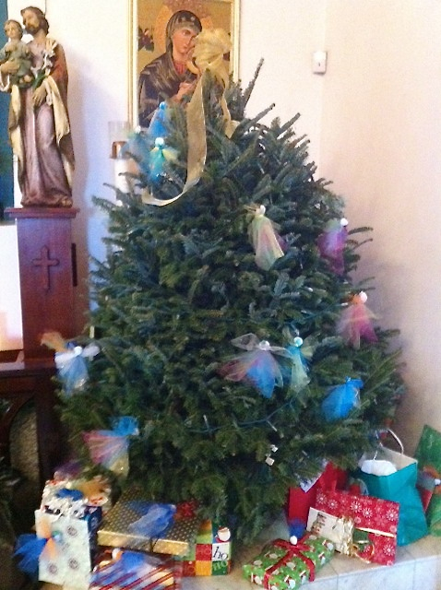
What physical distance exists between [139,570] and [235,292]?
2.51ft

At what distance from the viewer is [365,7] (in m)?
2.18

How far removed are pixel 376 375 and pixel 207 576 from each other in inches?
30.2

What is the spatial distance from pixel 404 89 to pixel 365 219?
20.6 inches

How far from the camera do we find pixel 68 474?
1.68 m

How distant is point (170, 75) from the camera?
229cm

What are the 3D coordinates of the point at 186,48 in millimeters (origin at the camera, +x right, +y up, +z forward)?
(-146, 1073, 2291)

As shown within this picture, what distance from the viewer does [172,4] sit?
2258 mm

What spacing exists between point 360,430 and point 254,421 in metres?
0.34

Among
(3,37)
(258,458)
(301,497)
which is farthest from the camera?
(3,37)

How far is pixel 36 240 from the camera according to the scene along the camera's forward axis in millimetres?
1896

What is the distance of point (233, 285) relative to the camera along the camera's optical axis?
1475 millimetres

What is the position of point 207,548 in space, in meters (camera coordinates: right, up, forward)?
(-0.04, -0.71, 1.48)

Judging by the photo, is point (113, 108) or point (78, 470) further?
point (113, 108)

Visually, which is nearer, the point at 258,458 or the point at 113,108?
the point at 258,458

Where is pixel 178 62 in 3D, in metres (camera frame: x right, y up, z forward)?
(-0.18, 1.01, 2.29)

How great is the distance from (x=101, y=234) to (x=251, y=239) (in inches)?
42.1

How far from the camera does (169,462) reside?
4.81ft

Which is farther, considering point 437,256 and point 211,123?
point 437,256

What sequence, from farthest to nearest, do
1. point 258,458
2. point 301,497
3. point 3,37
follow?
point 3,37 > point 301,497 > point 258,458

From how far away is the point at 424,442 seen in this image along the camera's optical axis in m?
1.83

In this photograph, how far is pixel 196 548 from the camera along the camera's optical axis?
1.48 metres

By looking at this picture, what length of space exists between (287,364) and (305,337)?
0.42 ft
